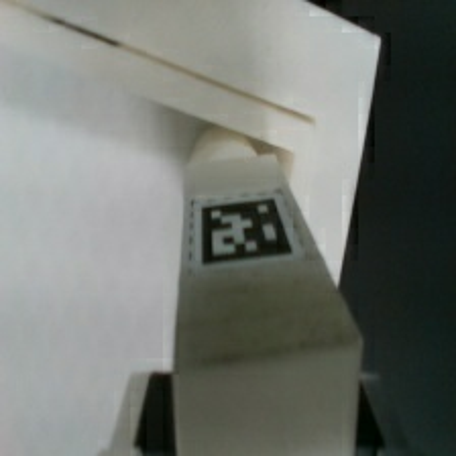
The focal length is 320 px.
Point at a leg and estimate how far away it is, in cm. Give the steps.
Location: (255, 306)
Edge pixels: (179, 290), (344, 301)
Span in the image = sqrt((344 - 179)^2 + (301 - 290)^2) = 165 px
Physical span ≈ 3.1 cm
Distance = focal length * physical span / span in the image = 320 * 3.1 / 165 = 6.0 cm
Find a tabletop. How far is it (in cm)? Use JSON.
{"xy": [82, 245], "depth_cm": 13.5}
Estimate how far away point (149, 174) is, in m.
0.134
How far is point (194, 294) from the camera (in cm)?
6.2
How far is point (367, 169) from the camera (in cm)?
15.3
